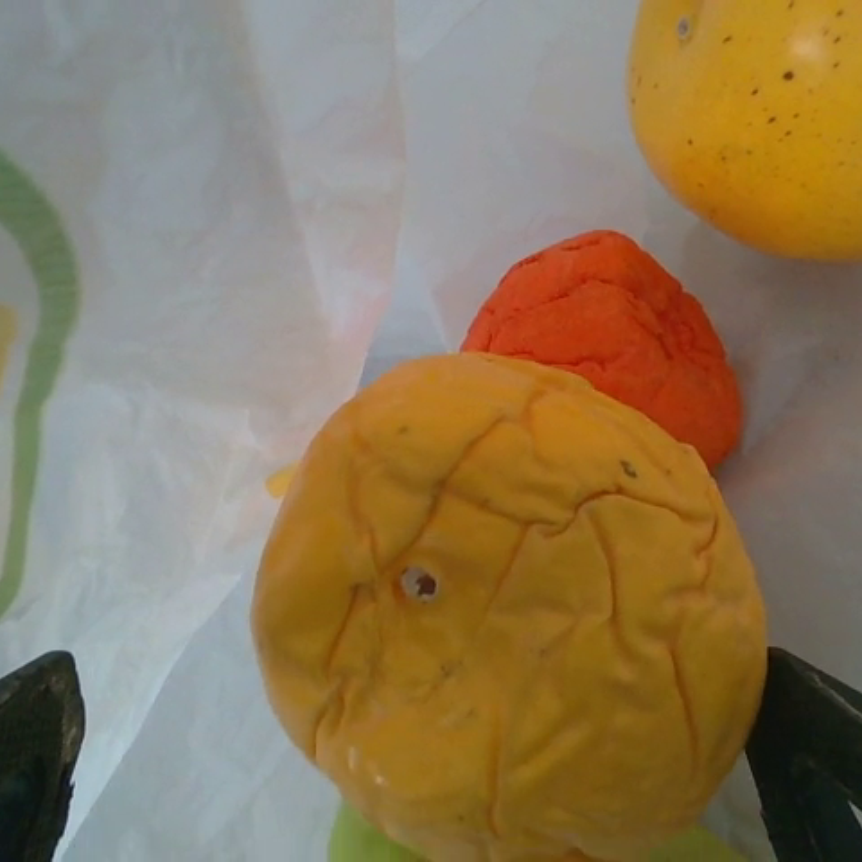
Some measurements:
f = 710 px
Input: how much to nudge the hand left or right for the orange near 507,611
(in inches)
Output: 0.4 in right.
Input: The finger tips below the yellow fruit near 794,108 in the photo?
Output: Yes.
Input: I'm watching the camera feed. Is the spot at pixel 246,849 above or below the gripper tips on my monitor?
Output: Below.
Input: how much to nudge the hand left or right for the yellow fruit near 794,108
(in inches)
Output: 2.3 in right.
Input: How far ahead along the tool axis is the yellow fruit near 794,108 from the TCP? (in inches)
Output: 1.9 in.
